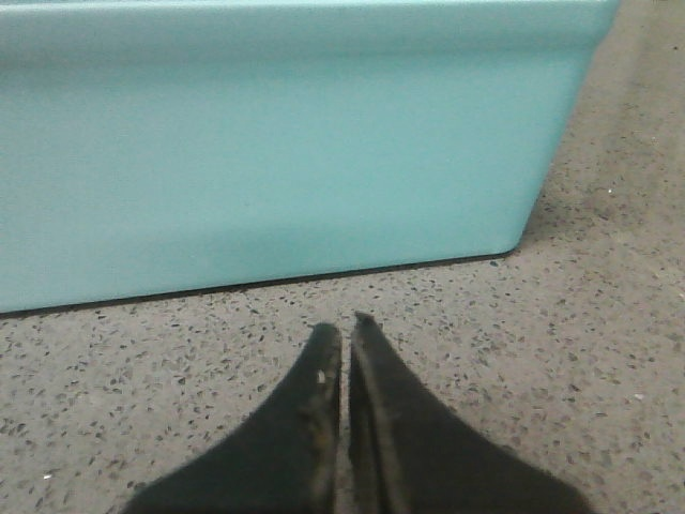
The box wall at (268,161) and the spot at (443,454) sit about 118 mm from each other.
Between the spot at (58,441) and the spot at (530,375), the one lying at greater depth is the spot at (530,375).
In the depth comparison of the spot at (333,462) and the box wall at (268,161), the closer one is the spot at (333,462).
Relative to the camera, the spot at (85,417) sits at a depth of 154 mm.
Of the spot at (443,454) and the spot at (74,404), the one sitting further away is the spot at (74,404).
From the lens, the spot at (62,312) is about 185 mm away.
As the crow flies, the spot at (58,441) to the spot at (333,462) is 117 mm.
